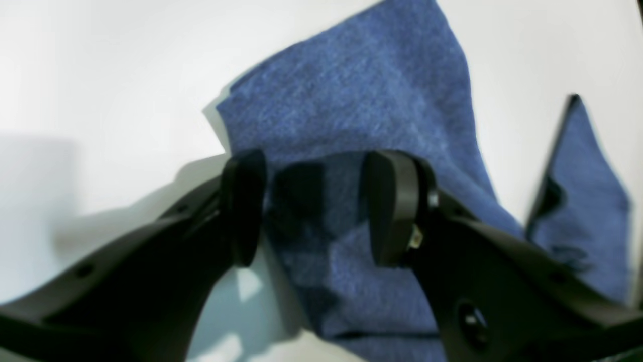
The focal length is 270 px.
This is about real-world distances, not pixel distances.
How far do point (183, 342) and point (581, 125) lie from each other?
32.4 cm

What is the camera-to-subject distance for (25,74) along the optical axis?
85 mm

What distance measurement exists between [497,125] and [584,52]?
134mm

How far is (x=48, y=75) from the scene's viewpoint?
0.287 ft

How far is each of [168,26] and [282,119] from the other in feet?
0.18

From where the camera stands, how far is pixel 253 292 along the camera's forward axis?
0.12 meters

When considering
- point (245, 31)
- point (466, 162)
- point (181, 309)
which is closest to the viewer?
point (181, 309)

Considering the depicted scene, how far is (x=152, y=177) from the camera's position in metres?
0.10

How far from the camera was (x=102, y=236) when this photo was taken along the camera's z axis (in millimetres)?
97

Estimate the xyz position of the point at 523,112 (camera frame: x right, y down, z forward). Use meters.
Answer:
(0.145, -0.053, 0.200)

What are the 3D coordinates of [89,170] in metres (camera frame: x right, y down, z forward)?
(-0.082, -0.005, 0.094)

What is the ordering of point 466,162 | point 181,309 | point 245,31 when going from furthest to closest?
point 466,162, point 245,31, point 181,309

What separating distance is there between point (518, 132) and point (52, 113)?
0.26 meters

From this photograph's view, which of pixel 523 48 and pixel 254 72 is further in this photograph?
pixel 523 48

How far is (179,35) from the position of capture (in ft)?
0.34

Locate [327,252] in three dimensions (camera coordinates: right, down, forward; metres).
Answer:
(0.000, 0.033, 0.130)

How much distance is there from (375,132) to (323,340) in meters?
0.11

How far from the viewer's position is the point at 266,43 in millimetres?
117

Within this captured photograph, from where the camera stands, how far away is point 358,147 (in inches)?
5.28

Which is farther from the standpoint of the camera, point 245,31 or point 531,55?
point 531,55

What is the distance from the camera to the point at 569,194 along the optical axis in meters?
0.24

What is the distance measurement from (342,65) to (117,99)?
93 mm
